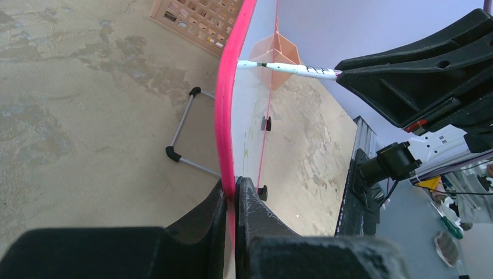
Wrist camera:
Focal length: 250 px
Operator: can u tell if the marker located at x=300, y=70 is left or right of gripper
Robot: right
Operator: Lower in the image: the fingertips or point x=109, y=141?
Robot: the fingertips
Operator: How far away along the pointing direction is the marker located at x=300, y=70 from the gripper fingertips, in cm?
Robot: 12.7
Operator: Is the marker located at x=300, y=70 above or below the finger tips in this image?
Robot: above
